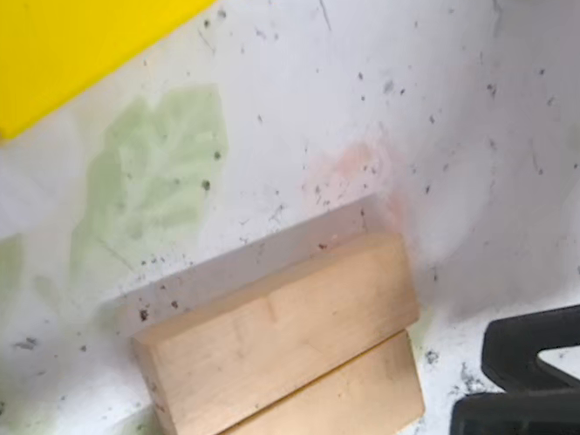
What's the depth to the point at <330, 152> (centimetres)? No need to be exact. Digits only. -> 17
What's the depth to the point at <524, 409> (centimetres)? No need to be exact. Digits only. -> 13
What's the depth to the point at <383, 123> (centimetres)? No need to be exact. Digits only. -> 18
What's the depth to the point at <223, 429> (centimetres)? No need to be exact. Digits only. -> 13
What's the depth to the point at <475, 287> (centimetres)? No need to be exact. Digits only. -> 20
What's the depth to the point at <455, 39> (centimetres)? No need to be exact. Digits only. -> 19
